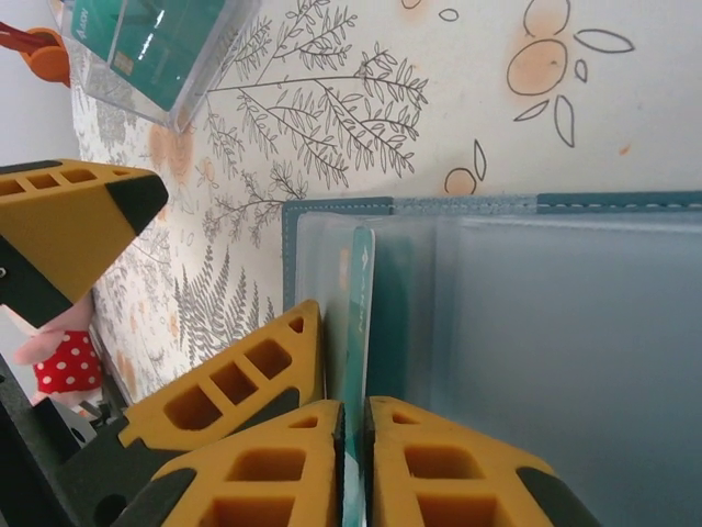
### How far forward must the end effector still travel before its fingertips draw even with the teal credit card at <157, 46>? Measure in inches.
I'd say 5.8 in.

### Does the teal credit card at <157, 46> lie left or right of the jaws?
That's left.

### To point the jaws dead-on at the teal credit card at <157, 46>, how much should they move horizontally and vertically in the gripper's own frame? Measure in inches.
It's 3.5 in left and 2.9 in up.

